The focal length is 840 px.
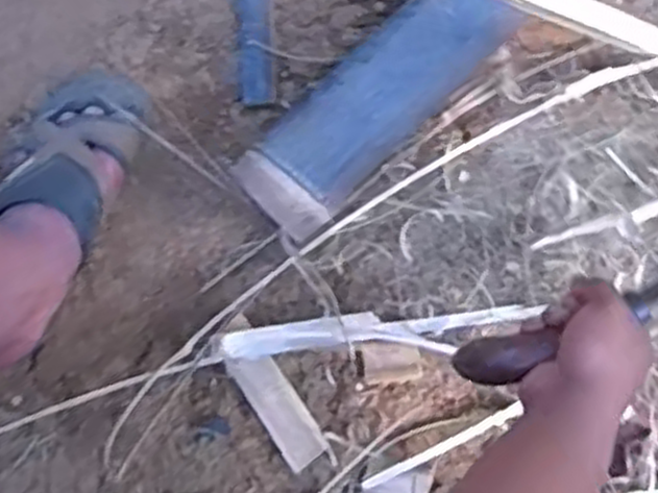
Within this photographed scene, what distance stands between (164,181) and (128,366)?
0.172 meters

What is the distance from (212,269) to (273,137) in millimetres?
152

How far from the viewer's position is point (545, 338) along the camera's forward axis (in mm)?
581

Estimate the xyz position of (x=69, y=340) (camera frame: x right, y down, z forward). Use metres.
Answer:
(-0.235, 0.082, 0.820)

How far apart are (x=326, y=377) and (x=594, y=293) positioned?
0.933 feet

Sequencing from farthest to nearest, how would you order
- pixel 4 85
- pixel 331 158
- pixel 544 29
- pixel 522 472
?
pixel 4 85 > pixel 544 29 > pixel 331 158 > pixel 522 472

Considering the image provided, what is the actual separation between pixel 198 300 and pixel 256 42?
25.2 cm

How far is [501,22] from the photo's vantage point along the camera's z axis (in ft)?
2.307

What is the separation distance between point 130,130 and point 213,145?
78 mm

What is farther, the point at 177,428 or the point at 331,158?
the point at 177,428

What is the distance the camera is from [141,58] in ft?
2.770

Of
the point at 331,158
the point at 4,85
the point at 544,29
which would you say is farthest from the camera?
the point at 4,85

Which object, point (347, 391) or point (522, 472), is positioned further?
point (347, 391)

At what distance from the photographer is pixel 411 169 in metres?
0.771

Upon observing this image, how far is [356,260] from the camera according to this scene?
30.74 inches

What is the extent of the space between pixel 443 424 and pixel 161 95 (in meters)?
0.410

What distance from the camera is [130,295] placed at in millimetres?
819

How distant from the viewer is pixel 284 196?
0.709m

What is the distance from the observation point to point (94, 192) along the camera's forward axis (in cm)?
79.2

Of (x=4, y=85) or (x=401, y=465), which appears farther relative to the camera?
(x=4, y=85)

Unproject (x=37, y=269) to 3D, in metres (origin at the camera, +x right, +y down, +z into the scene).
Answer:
(-0.241, 0.016, 0.742)

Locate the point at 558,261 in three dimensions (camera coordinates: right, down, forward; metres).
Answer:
(0.204, 0.013, 0.732)

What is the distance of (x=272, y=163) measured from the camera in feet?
2.338
